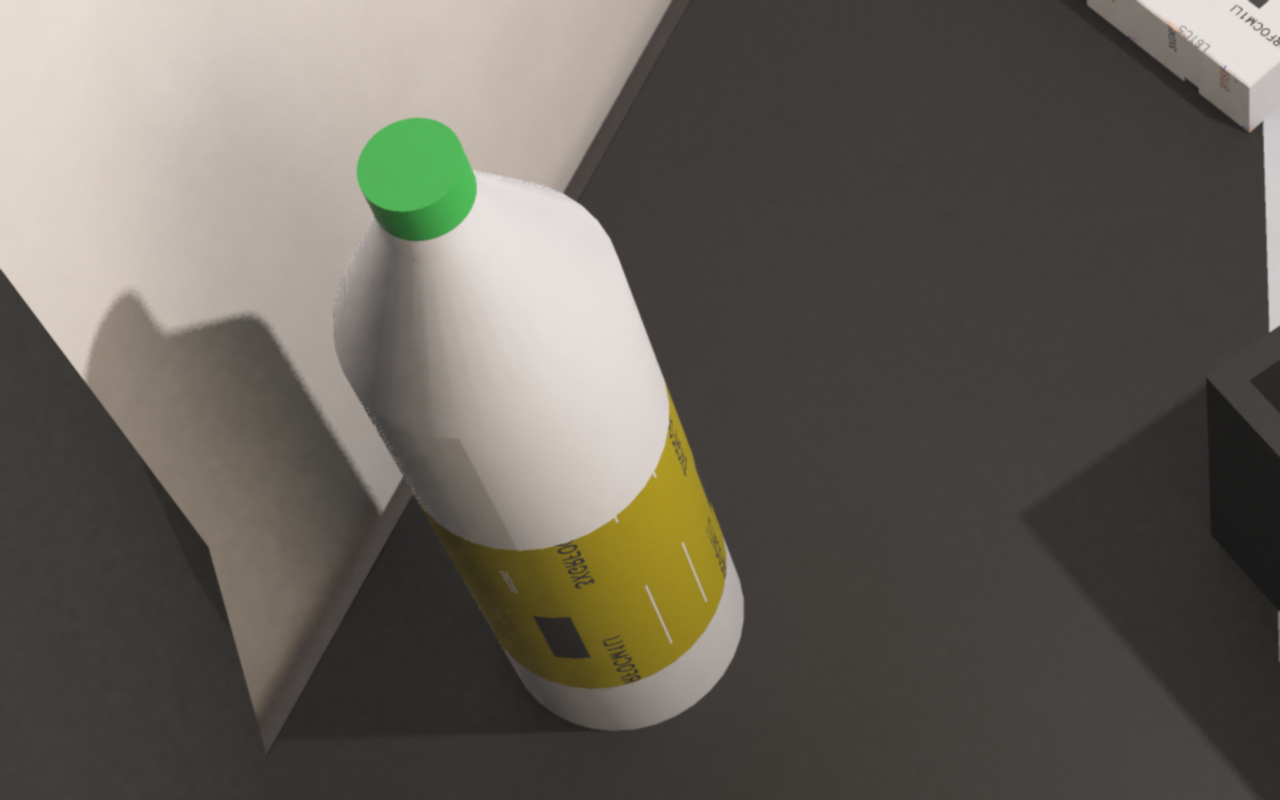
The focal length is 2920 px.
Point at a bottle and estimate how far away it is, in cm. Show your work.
Location: (536, 431)
Edge pixels: (400, 470), (660, 371)
Apparent size = sqrt((660 - 400)^2 + (470 - 371)^2) = 278 px
Actual size: about 8.5 cm
Distance = focal length * actual size / apparent size = 2920 * 8.5 / 278 = 89.3 cm
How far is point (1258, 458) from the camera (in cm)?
93.5
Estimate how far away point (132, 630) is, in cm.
82.1
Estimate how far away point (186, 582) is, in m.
0.930
